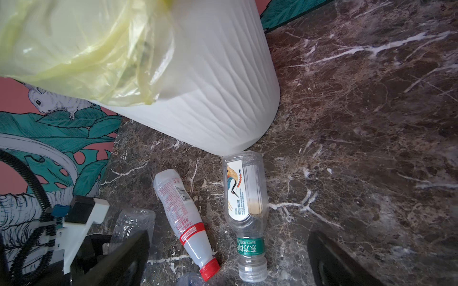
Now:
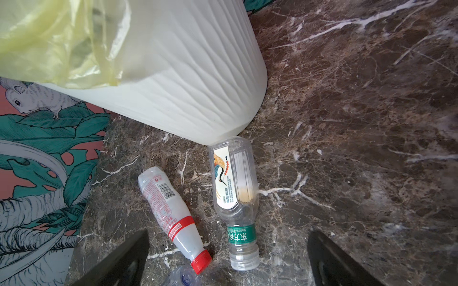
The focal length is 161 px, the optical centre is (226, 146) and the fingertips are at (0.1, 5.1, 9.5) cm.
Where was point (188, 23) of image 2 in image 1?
[217, 51]
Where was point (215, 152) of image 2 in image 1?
[228, 164]
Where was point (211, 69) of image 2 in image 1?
[233, 90]
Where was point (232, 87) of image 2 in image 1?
[249, 106]
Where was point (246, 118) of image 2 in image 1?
[258, 132]
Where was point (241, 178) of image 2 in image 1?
[252, 191]
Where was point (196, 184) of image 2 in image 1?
[205, 192]
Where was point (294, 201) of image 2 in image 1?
[302, 217]
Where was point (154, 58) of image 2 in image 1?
[185, 81]
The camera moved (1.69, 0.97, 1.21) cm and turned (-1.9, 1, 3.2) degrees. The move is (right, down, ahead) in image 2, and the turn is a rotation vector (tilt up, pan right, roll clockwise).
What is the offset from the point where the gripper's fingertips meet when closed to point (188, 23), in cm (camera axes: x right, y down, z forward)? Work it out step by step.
In image 1: (217, 51)
Lens distortion: small
With the camera's turn undone = (217, 51) rotated by (1.9, -1, -3.2) degrees = (208, 44)
Shift in y = 44 - 23 = 21 px
Pixels from centre = 44 - 146 = -102 px
Depth = (focal length · move down - pixels from centre · move ahead) / shift = (161 · 0.97 - (-102) · 1.21) / 21 = (156.17 - (-123.42)) / 21 = 279.59 / 21 = 13.3 cm
Right of the camera ≈ -3.2 cm
Down from the camera ≈ -9.6 cm
Offset = (right, down, depth) - fingertips = (-3.2, -9.6, 13.3) - (0.1, 5.1, 9.5) = (-3.3, -14.7, 3.8) cm
Would closing now pinch that exact spot? no
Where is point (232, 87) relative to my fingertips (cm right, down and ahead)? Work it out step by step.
In image 1: (249, 106)
Lens distortion: small
With the camera's turn undone = (249, 106) rotated by (1.9, -1, -3.2) degrees = (244, 99)
Shift in x = 244 - 232 = 12 px
Pixels from centre = 244 - 226 = 18 px
Depth = (focal length · move right - pixels from centre · move ahead) / shift = (161 · 1.69 - 18 · 1.21) / 12 = (272.09 - 21.78) / 12 = 250.31 / 12 = 20.9 cm
Right of the camera ≈ 0.7 cm
Down from the camera ≈ -7.1 cm
Offset = (right, down, depth) - fingertips = (0.7, -7.1, 20.9) - (0.1, 5.1, 9.5) = (0.6, -12.2, 11.4) cm
Would closing now pinch that exact spot? no
